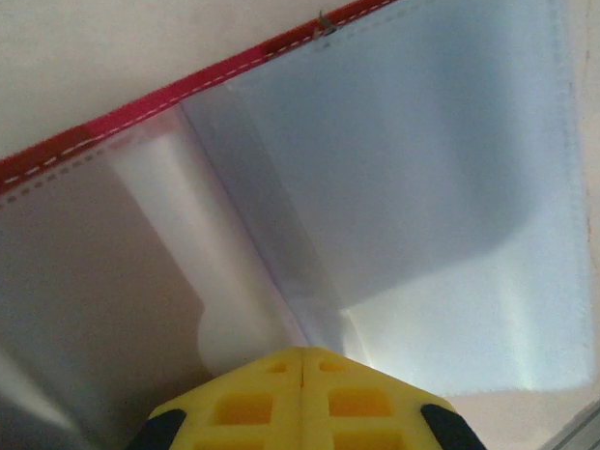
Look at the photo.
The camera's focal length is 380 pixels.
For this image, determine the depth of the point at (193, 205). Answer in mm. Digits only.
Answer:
87
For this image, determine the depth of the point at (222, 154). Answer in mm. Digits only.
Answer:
88
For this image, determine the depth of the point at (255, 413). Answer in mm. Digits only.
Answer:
72
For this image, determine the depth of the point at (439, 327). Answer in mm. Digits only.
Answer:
139
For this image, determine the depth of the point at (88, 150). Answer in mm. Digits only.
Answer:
75
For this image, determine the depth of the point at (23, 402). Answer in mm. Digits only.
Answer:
79
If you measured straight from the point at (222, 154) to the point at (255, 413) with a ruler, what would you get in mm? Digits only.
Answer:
55
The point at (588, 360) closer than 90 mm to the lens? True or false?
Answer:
False.
